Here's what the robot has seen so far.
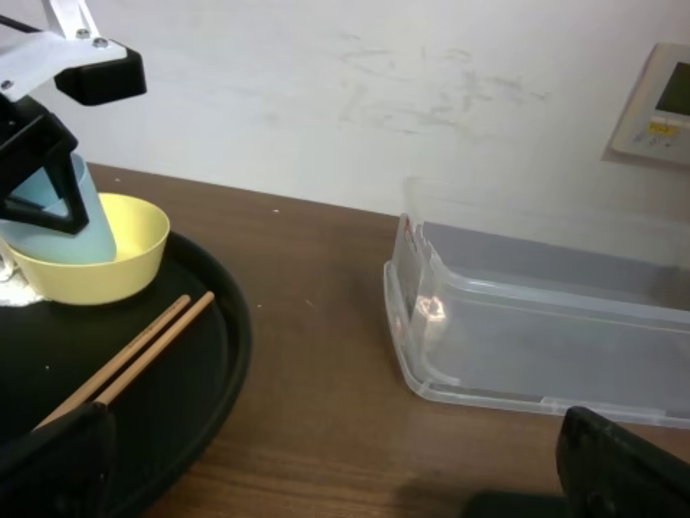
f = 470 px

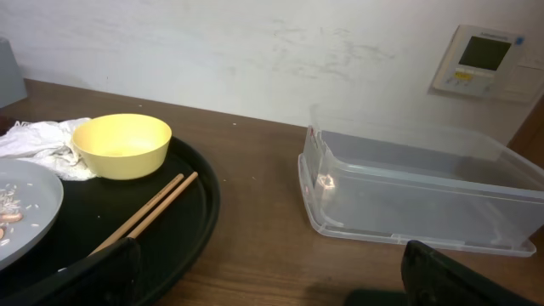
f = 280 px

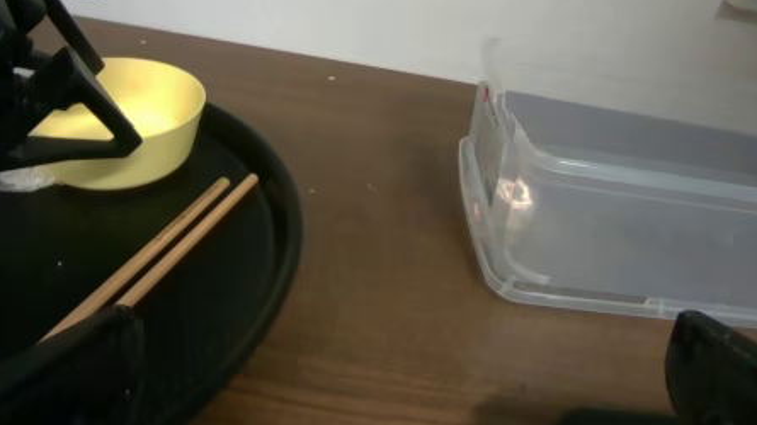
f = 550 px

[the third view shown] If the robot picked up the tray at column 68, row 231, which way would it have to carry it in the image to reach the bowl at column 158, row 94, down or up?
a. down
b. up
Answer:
b. up
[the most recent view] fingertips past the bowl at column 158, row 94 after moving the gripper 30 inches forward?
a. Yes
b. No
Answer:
a. Yes
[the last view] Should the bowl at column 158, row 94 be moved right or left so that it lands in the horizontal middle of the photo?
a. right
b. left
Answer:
a. right
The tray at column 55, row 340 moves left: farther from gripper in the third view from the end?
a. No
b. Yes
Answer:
b. Yes
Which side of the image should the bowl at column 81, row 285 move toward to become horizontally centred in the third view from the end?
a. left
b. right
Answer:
b. right
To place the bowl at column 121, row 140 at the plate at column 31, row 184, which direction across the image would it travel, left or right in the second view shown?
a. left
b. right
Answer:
a. left
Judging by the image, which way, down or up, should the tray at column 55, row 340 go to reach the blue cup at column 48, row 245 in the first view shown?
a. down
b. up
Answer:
b. up
